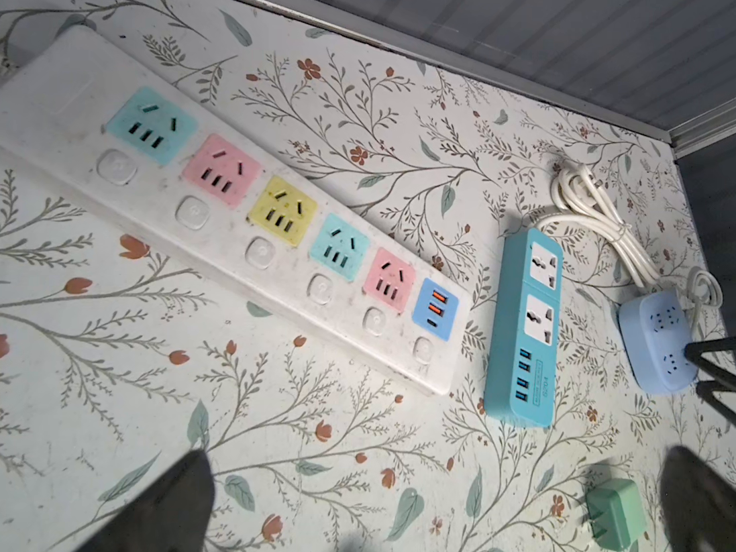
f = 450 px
distance camera to the white power strip at x=209, y=203: 262 mm.
point-to-point distance the white power strip at x=209, y=203–the green plug at x=617, y=513: 392 mm.
camera-to-green plug at x=617, y=513 distance: 382 mm.
gripper opening for the green plug at x=617, y=513: 50 mm.
